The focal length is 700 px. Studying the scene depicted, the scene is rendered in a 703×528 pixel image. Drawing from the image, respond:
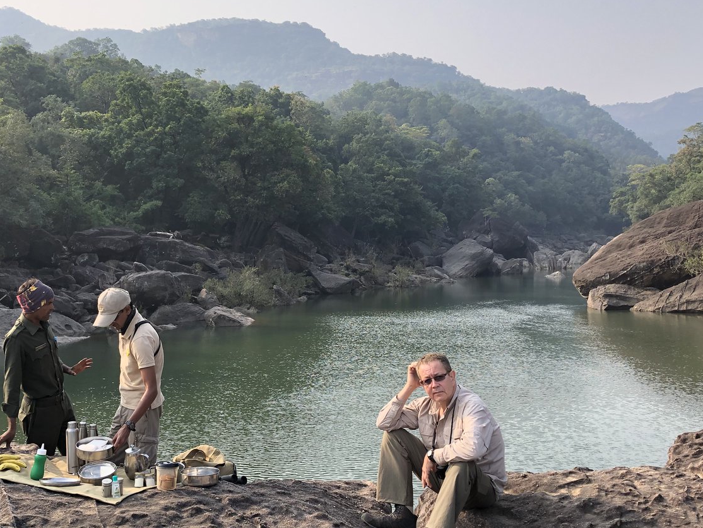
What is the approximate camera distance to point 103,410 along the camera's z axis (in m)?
12.6

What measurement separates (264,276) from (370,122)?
35143 millimetres

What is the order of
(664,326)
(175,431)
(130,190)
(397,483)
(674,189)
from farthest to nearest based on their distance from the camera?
(674,189)
(130,190)
(664,326)
(175,431)
(397,483)

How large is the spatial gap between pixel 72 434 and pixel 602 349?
18.0 m

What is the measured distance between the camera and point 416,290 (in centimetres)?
4170

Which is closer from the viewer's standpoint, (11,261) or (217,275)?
(11,261)

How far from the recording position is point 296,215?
43.8m

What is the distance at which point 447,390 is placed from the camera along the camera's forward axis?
480cm

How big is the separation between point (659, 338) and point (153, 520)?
2095cm

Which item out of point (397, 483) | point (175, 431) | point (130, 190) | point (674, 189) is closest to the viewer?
point (397, 483)

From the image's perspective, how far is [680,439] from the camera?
696 centimetres

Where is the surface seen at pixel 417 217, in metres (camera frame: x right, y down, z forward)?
(4.97, -3.51, 54.42)

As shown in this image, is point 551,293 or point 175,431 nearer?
point 175,431

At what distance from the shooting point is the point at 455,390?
4.92m

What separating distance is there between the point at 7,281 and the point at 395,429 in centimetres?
2306

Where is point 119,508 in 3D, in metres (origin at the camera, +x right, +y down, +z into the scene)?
(-1.49, 1.57, 4.33)

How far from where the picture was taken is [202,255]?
3227cm

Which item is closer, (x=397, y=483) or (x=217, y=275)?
(x=397, y=483)

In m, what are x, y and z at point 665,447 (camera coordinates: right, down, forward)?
(4.85, 2.86, 11.19)

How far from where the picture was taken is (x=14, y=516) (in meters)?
4.05

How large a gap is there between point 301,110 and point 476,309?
30616mm

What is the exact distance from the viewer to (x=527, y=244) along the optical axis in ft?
207

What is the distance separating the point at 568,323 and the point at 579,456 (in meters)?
16.5
